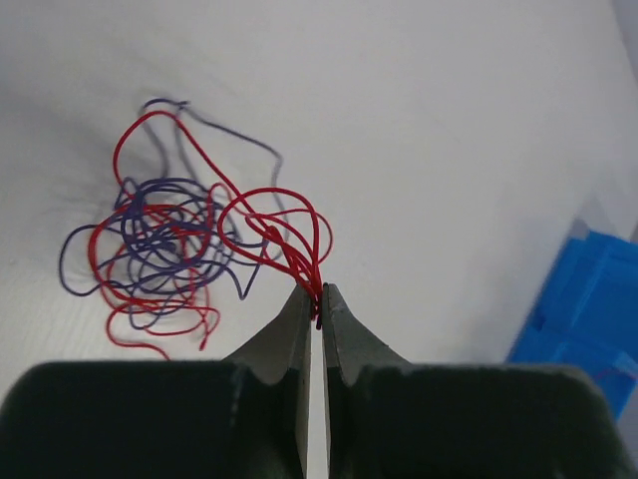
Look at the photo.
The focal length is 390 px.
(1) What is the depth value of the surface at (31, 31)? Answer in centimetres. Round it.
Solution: 17 centimetres
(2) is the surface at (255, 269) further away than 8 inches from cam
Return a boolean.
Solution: true
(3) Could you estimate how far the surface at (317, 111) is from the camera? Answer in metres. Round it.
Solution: 0.26 metres
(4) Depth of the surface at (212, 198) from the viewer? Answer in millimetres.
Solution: 239 millimetres
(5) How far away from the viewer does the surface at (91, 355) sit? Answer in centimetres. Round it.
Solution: 22 centimetres
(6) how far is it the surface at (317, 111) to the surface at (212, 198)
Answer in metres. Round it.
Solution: 0.09 metres
